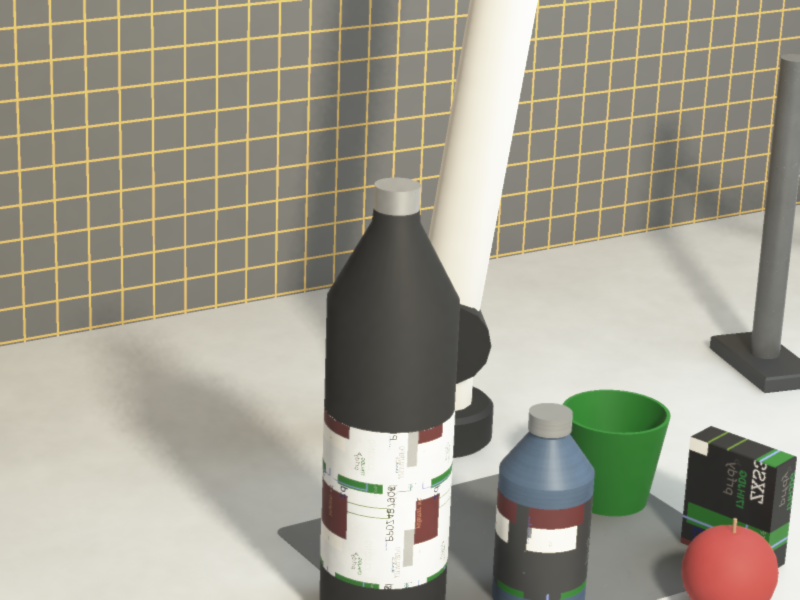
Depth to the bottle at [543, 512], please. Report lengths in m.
1.43 m
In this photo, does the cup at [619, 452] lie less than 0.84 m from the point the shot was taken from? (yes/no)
No
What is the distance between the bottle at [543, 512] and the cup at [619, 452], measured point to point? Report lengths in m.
0.17 m
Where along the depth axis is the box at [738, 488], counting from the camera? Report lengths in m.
1.53 m
